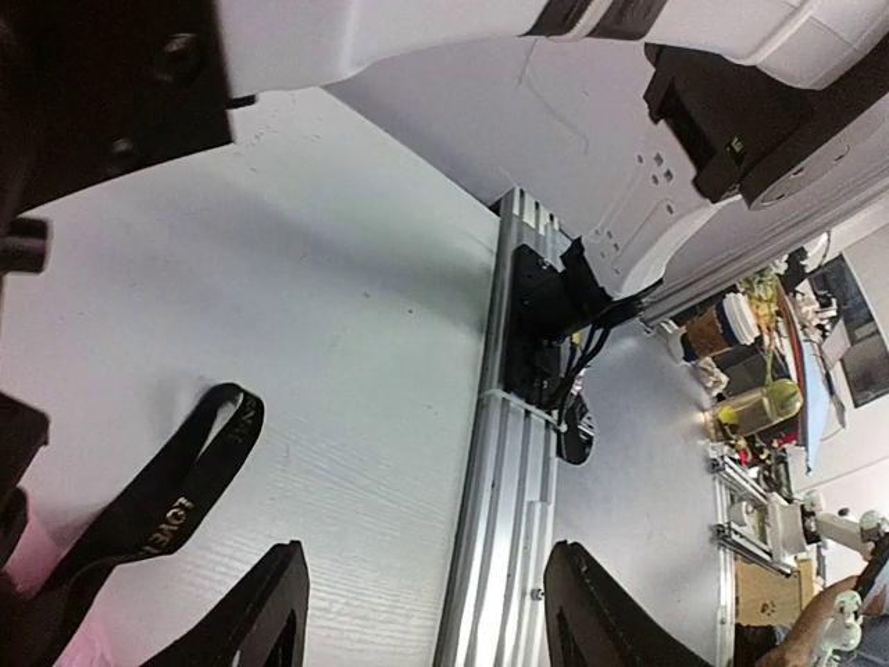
Operator: Which way is the aluminium rail near column 506, row 460 from the gripper, left or right?
Robot: right
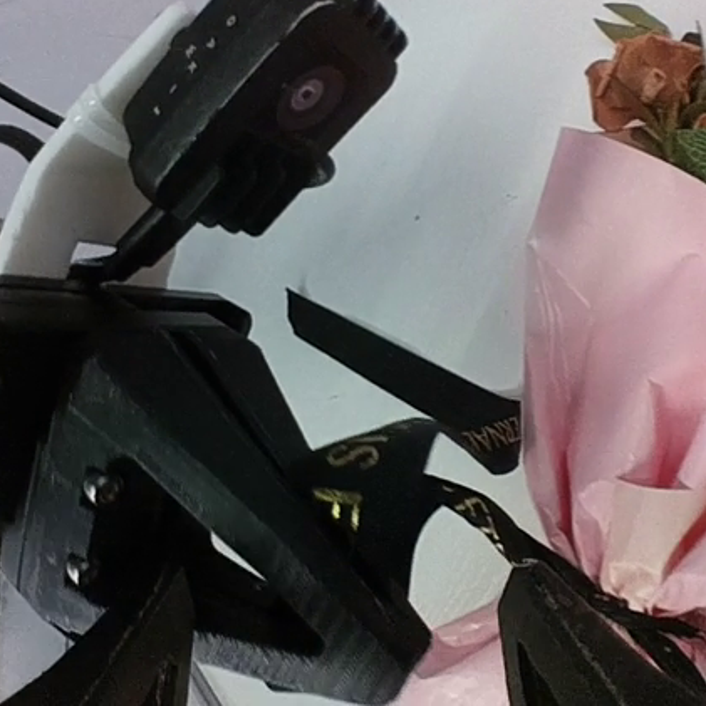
Operator: Which way is the paper near column 661, row 337 from the gripper, left or right?
Robot: right
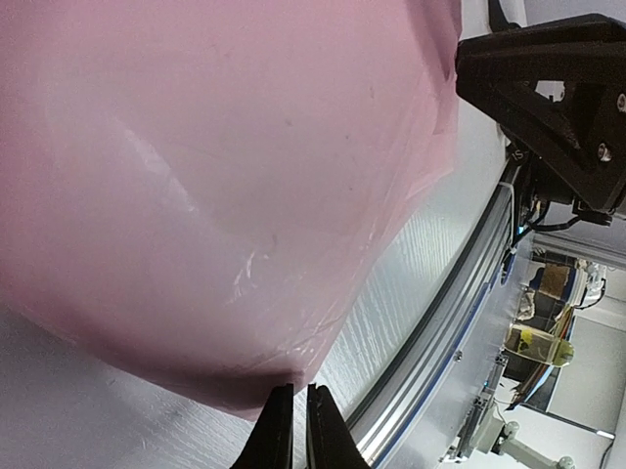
Operator: Which way is the rail near column 440, row 332 from the gripper, left or right?
Robot: right
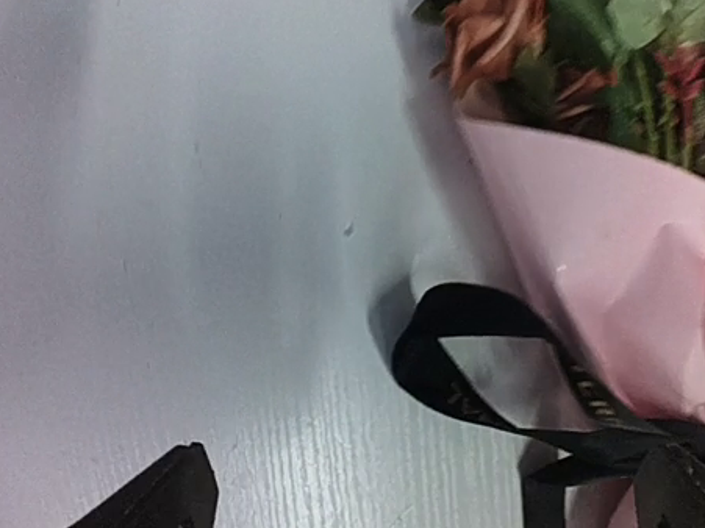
Operator: Which way is the narrow black lettered ribbon near column 460, row 381 from the gripper, left or right?
Robot: right
